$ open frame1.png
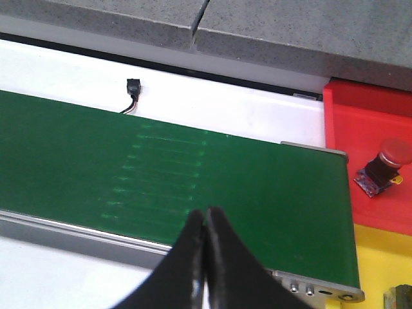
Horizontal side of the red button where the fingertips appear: left
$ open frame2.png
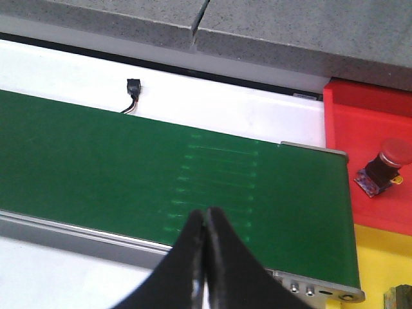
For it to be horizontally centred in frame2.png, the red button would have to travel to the left.
